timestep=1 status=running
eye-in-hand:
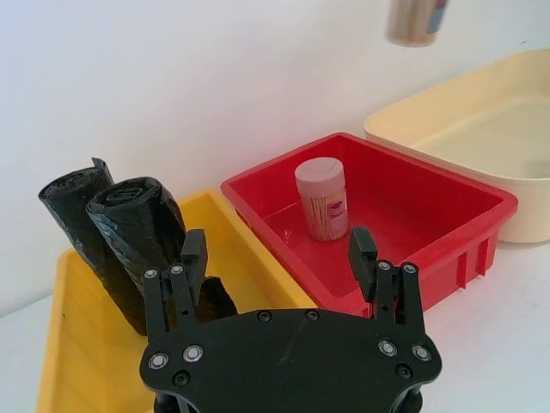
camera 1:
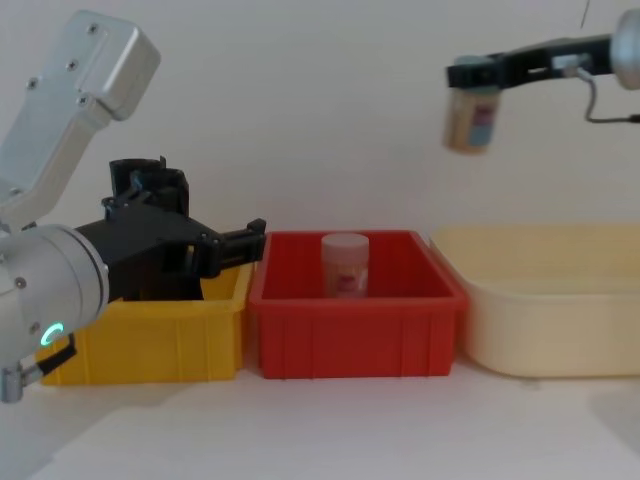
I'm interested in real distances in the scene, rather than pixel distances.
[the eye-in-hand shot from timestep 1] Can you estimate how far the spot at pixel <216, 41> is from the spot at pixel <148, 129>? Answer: 5 inches.
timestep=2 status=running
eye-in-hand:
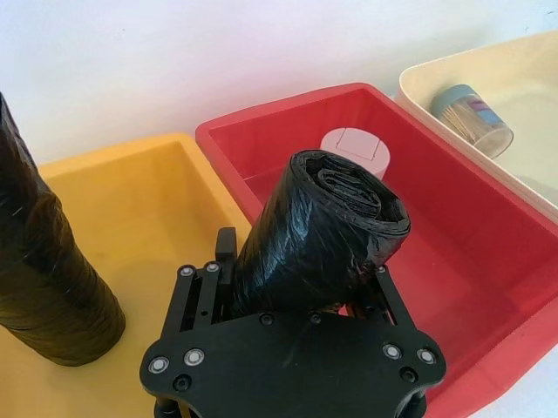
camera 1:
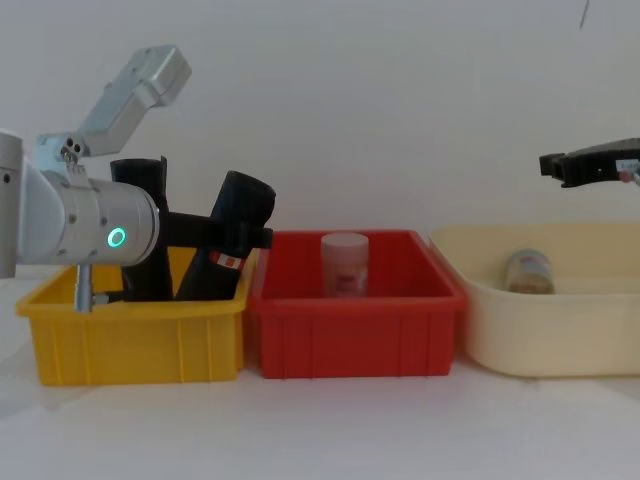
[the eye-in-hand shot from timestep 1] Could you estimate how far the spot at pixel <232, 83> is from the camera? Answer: 17 inches.
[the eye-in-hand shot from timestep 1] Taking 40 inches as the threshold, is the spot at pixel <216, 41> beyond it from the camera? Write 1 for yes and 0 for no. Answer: 0
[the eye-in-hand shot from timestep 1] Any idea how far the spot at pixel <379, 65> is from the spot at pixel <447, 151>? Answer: 7 inches.
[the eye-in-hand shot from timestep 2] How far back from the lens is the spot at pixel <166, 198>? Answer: 11 inches.
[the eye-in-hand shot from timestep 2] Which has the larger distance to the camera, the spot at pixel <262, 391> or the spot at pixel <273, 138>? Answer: The spot at pixel <273, 138>.
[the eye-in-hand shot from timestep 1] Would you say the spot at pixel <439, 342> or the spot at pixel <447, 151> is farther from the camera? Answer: The spot at pixel <447, 151>.
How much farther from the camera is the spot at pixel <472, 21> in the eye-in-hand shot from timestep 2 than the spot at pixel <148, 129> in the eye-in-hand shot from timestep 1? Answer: 3 inches.
